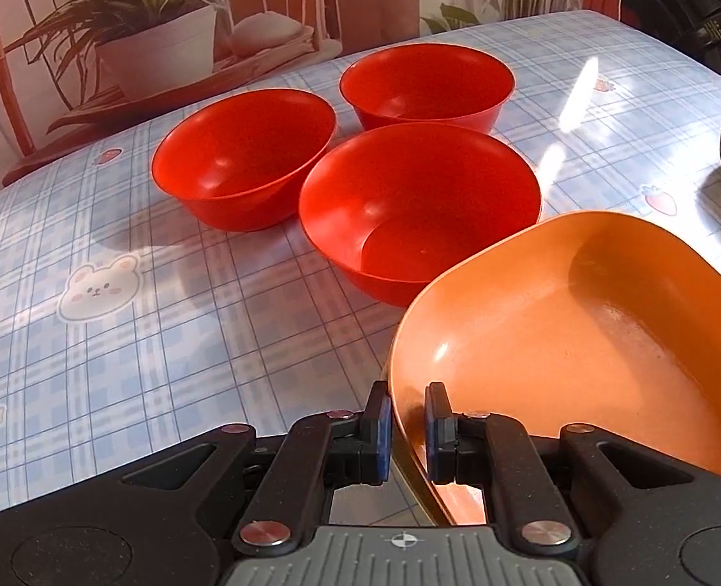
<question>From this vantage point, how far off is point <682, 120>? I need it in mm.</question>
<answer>Around 325 millimetres.</answer>
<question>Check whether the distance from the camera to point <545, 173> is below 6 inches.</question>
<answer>No.</answer>
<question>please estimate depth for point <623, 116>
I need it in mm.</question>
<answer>333 millimetres or so.</answer>
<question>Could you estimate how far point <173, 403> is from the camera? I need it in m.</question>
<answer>Somewhere near 0.225 metres.</answer>
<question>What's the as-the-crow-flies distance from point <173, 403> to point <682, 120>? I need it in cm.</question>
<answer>Best guess: 43.4 centimetres.</answer>
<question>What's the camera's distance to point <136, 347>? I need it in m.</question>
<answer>Estimated at 0.248 metres.</answer>
